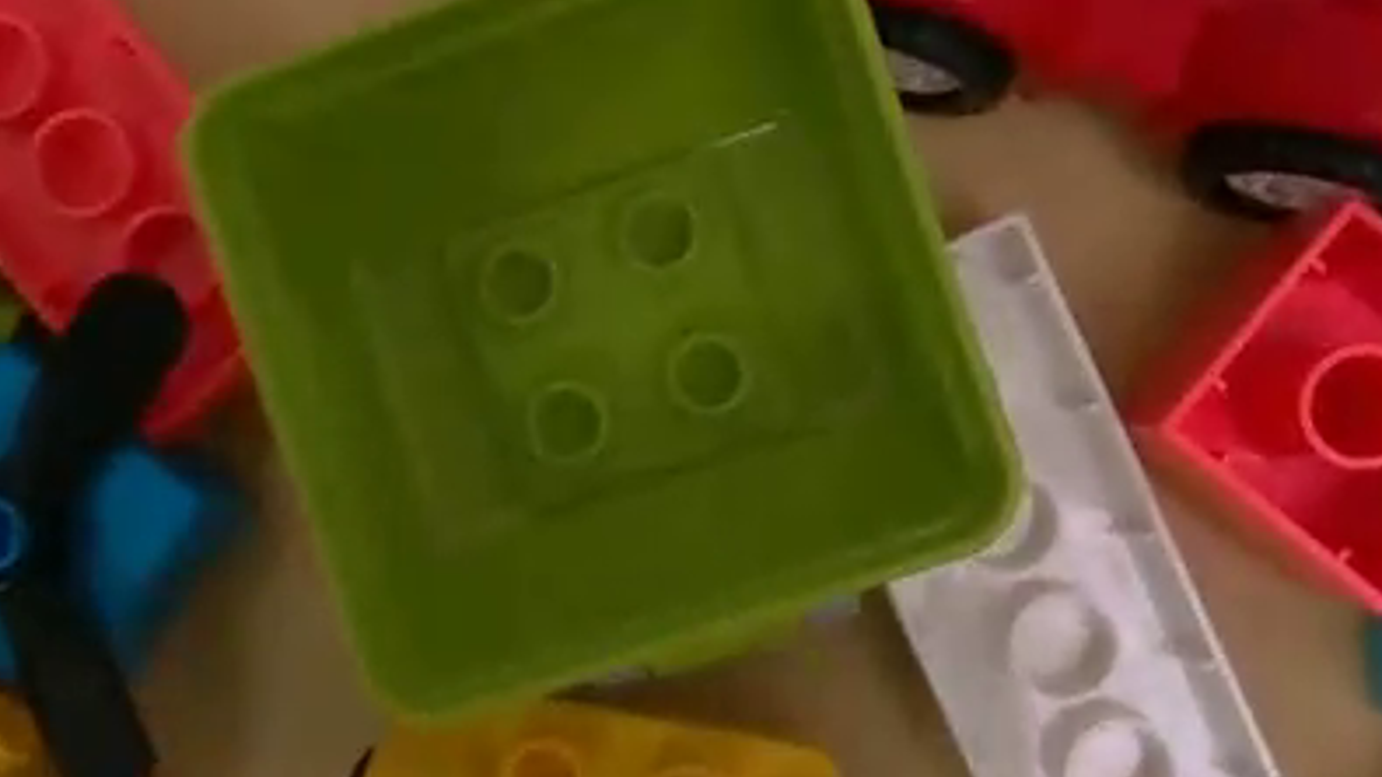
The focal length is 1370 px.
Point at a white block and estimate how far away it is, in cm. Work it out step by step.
Pixel: (1075, 659)
Endpoints: (940, 703), (1196, 588)
Size in pixels = sqrt((1196 - 940)**2 + (703 - 588)**2) = 281 px
Physical size ~ 3.1 cm
Depth = focal length * physical size / size in pixels = 1370 * 3.1 / 281 = 15.1 cm
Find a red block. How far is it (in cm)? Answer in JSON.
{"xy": [26, 96], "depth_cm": 16.8}
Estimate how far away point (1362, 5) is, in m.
0.14
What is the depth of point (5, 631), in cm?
15.7
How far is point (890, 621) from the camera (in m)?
0.17
